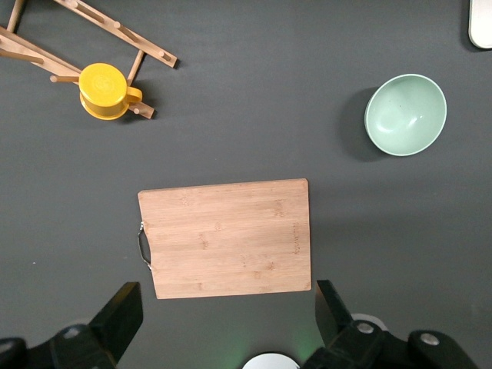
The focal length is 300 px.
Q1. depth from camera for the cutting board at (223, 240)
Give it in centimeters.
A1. About 60.2 centimeters.

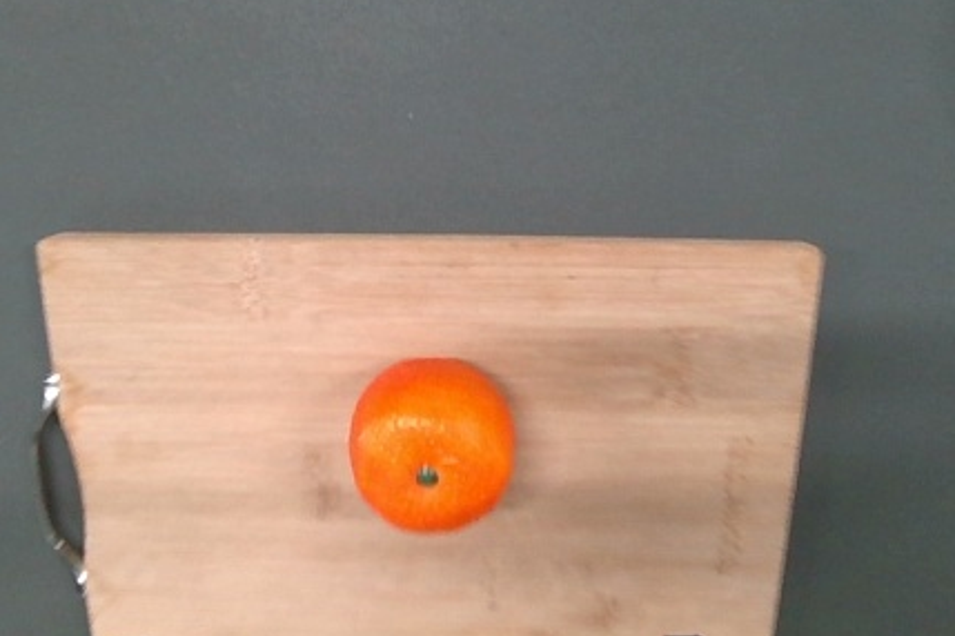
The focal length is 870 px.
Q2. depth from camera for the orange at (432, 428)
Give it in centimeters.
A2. About 32.7 centimeters.

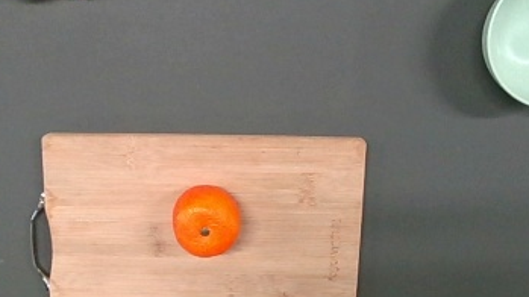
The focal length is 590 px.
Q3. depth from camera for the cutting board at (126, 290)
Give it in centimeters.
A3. About 63.5 centimeters.

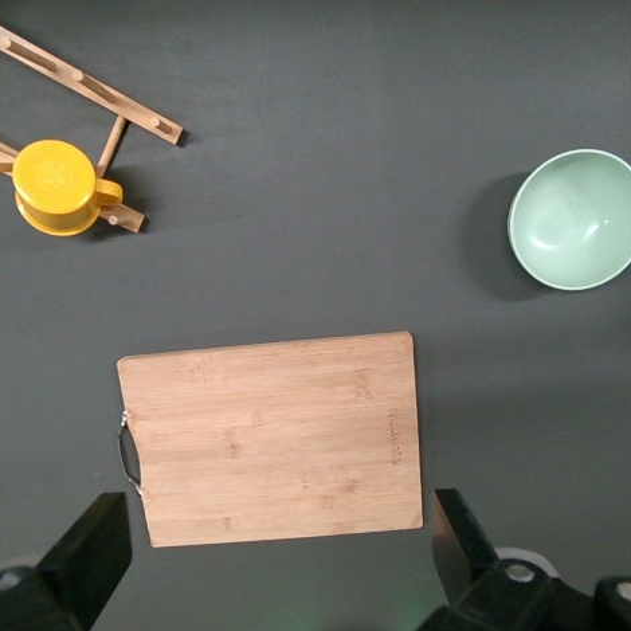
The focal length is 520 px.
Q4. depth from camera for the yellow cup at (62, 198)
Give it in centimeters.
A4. About 45.8 centimeters.

